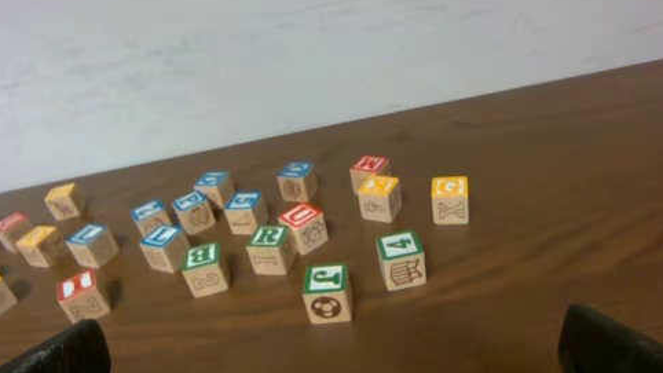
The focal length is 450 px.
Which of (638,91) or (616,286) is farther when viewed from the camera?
(638,91)

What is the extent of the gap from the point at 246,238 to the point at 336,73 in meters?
0.275

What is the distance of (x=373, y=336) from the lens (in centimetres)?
30.4

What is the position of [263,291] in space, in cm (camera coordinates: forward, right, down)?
(36.1, -5.5, 8.5)

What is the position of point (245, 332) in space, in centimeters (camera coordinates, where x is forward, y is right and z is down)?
(32.6, -6.3, 10.8)

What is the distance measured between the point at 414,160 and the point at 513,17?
0.248 m

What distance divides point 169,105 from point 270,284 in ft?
1.120

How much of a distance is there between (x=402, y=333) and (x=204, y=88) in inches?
16.84

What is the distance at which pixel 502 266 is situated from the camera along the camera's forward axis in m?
0.338

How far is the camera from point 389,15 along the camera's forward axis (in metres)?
0.563

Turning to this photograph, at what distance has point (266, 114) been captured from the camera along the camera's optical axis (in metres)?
0.616

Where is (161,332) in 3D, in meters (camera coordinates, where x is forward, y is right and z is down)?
(0.342, -0.132, 0.113)

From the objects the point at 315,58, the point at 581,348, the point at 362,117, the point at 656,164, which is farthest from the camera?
the point at 362,117

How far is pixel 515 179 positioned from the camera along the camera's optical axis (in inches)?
17.06

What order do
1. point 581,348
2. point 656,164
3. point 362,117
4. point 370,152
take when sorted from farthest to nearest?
point 362,117 → point 370,152 → point 656,164 → point 581,348

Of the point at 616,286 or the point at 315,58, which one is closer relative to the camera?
the point at 616,286

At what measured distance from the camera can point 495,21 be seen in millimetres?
578

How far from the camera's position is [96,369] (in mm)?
88

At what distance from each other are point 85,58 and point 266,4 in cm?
24.0

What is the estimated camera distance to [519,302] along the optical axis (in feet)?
1.005

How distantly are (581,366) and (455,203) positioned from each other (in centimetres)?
29.7

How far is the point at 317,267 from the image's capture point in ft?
1.076

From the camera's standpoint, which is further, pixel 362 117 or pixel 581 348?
pixel 362 117
